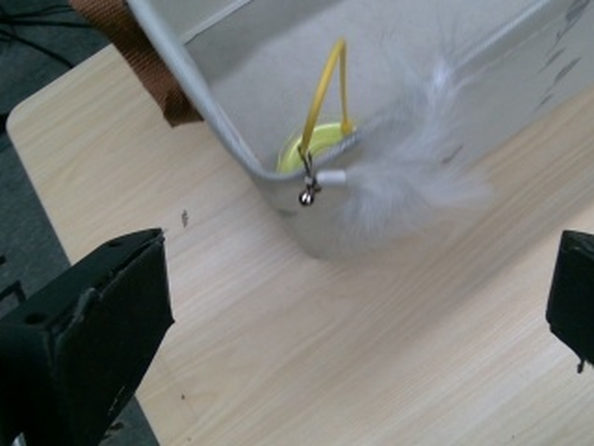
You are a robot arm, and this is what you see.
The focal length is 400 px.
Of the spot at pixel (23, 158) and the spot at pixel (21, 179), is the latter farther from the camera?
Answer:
Yes.
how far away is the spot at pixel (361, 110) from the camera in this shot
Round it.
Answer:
14 inches.
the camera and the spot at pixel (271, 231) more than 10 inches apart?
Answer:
Yes.
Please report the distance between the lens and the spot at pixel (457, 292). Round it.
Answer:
12 inches.
